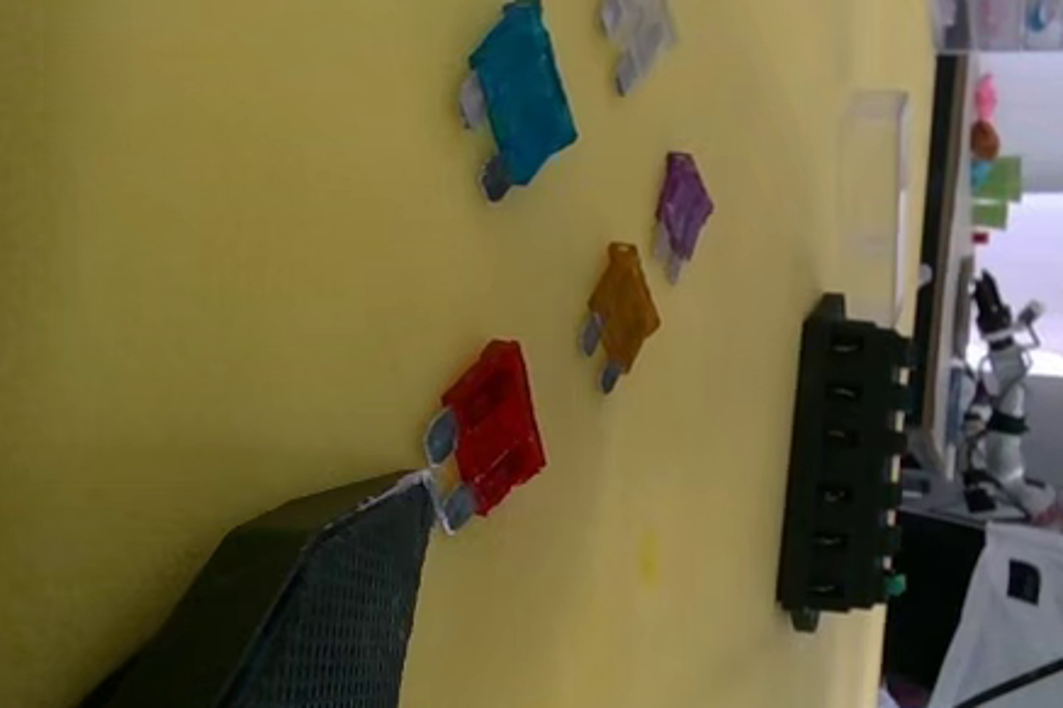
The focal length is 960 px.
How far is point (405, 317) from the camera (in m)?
0.104
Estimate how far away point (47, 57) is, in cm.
6.3
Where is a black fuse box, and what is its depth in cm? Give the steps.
Position in the image: (850, 468)
Opposite edges: (834, 612), (863, 319)
Apparent span = √((863 − 834)² + (612 − 319)²) = 294 px
Physical span ≈ 9.4 cm
Depth = focal length × physical span ÷ apparent span = 960 × 9.4 ÷ 294 = 30.7 cm
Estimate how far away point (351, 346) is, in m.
0.096
